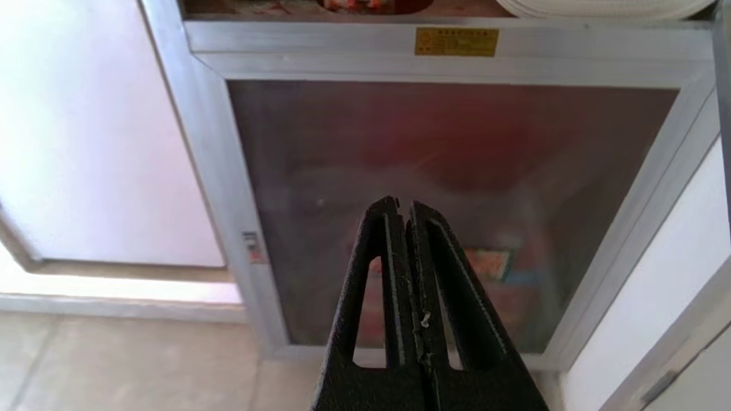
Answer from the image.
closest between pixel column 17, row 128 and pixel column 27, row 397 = pixel column 17, row 128
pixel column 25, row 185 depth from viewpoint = 1125 mm
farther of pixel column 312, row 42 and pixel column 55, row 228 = pixel column 55, row 228
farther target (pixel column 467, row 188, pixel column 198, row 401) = pixel column 198, row 401
